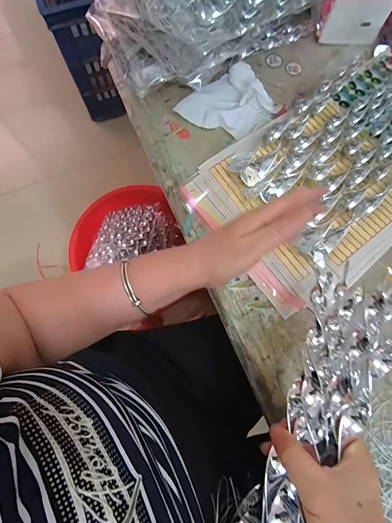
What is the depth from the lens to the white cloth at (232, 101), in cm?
42.4
